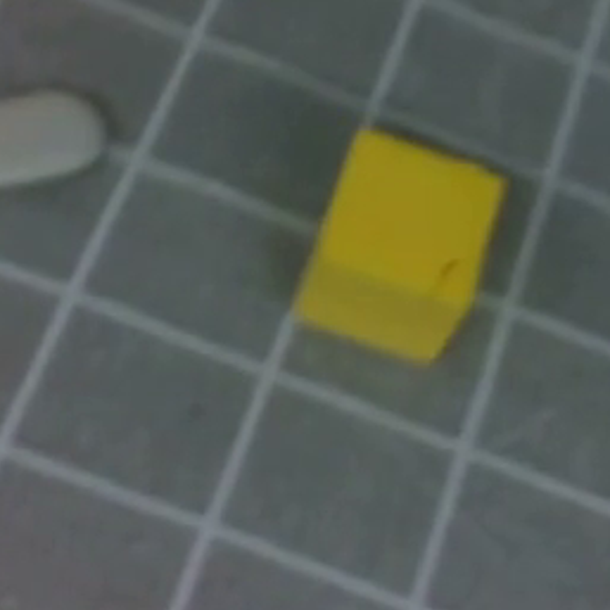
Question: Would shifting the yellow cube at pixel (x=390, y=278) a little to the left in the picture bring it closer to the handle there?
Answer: Yes

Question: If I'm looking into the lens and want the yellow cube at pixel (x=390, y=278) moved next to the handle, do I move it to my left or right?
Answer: Right

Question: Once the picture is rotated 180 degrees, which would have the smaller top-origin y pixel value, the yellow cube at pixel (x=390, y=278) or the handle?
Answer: The yellow cube

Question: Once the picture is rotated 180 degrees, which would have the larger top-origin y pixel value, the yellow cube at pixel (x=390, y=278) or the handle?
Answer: The handle

